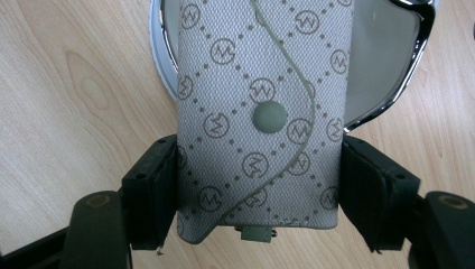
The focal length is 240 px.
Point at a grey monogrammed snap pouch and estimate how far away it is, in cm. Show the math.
Position in the image: (264, 53)
Endpoints: (178, 121), (342, 121)
Span in pixels = 342 - 178 = 164 px
Real span ~ 5.5 cm
Depth = focal length * real span / span in pixels = 240 * 5.5 / 164 = 8.0 cm
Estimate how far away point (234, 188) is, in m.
0.082
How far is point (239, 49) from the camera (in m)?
0.077
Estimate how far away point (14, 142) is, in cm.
16.9
